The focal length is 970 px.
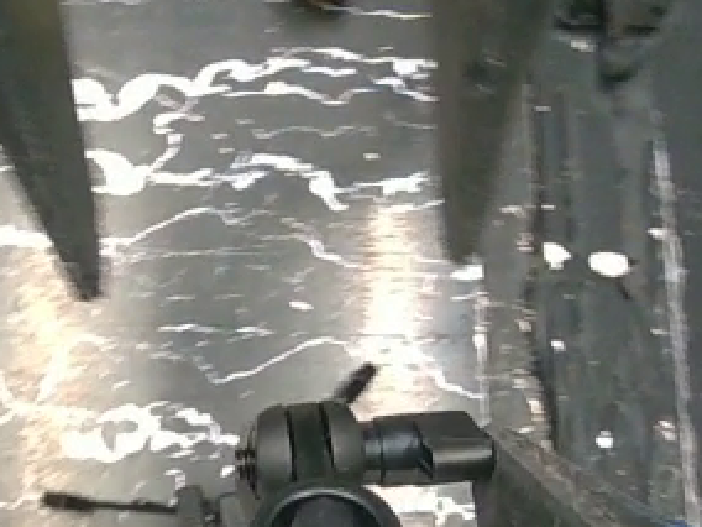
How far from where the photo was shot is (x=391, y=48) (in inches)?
20.64

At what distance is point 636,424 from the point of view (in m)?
0.50

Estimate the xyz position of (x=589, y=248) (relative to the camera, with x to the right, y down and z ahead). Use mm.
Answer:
(121, -7, 518)

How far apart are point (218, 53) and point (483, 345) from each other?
20.1cm

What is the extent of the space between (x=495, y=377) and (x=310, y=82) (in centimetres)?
17.8

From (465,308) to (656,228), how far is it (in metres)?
0.11

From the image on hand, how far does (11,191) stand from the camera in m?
0.47

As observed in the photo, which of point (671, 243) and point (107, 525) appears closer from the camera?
point (107, 525)

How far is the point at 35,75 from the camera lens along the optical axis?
145mm

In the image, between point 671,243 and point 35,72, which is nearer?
point 35,72

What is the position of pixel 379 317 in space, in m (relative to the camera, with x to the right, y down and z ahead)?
(0.013, 0.027, 0.484)

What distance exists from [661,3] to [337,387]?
27.6 cm

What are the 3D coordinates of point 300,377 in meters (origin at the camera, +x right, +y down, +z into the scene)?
(-0.025, 0.055, 0.468)

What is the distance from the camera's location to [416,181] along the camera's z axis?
507 mm

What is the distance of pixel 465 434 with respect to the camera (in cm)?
14.6

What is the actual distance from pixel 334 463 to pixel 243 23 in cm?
40.5

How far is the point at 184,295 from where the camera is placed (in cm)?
46.8

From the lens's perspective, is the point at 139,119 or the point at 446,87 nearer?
the point at 446,87

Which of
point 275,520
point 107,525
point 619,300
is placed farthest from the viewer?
point 619,300

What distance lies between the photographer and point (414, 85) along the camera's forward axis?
0.52 m

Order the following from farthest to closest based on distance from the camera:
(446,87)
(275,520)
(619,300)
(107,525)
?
(619,300)
(107,525)
(446,87)
(275,520)

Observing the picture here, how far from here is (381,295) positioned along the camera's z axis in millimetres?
487

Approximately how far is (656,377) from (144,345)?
0.26 metres
